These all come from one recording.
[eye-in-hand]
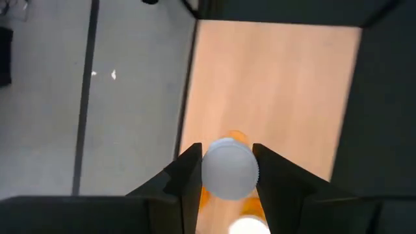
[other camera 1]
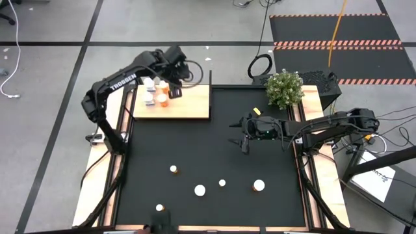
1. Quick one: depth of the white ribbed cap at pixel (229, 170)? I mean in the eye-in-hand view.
The camera is 0.091 m from the white ribbed cap at pixel (229, 170).
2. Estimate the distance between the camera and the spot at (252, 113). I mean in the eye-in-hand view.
Close to 0.272 m.
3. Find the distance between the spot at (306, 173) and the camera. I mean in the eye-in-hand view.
The depth is 0.072 m.
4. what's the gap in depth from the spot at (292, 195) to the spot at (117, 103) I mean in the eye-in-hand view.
by 1.361 m
